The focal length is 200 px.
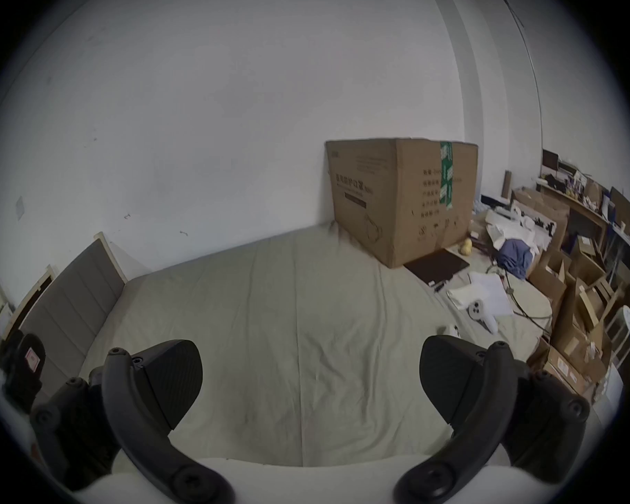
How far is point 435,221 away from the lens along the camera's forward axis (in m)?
0.716

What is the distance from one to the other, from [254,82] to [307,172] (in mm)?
602

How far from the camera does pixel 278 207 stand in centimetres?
111.6

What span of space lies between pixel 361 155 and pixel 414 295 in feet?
1.897

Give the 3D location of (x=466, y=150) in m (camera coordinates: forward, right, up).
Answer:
(0.606, 0.657, 0.431)

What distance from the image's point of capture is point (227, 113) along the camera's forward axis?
0.779m

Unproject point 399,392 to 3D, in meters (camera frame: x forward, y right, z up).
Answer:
(0.358, 0.199, -0.329)

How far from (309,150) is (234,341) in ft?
3.288

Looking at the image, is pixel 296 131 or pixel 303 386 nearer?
pixel 303 386

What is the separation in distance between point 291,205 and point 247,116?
0.570 metres

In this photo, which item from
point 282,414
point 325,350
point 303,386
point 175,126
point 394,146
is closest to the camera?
point 282,414

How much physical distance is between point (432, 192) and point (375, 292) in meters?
0.435

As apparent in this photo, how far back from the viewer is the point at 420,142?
1.748ft

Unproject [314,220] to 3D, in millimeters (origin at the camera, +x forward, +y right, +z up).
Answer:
(1234, -1, 197)

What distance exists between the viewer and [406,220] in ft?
2.187

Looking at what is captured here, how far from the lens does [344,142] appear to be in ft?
2.723

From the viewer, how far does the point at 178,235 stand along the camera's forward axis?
98.2 cm

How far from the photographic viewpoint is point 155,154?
0.735 metres

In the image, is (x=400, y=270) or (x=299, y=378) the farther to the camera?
(x=400, y=270)

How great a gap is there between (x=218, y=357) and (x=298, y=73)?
1327 mm

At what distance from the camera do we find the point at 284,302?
26.51 inches

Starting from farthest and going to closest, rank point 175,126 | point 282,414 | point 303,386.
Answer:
1. point 175,126
2. point 303,386
3. point 282,414

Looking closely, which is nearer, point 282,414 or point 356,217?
point 282,414
